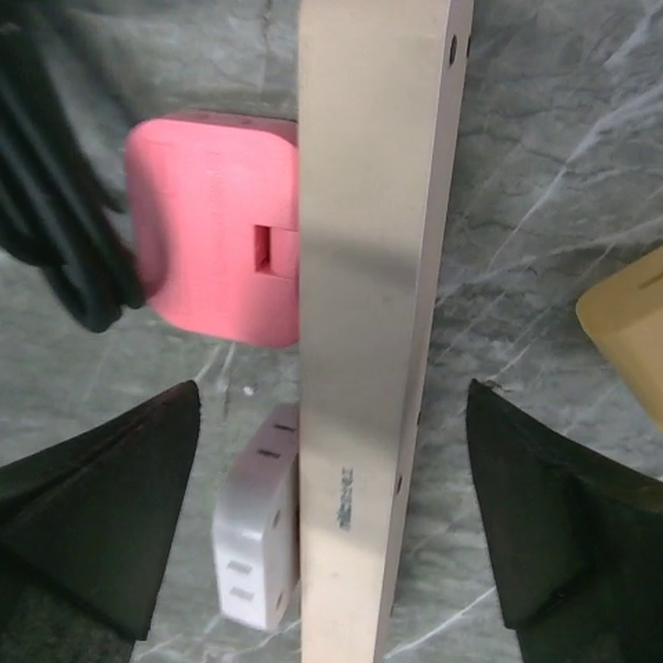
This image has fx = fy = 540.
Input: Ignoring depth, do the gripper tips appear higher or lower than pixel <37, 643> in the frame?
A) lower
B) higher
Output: B)
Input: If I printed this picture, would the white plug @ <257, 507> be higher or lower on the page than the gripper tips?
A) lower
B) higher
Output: A)
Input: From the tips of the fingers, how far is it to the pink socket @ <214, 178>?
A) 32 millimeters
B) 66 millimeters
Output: B)
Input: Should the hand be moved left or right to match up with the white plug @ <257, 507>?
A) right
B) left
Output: B)
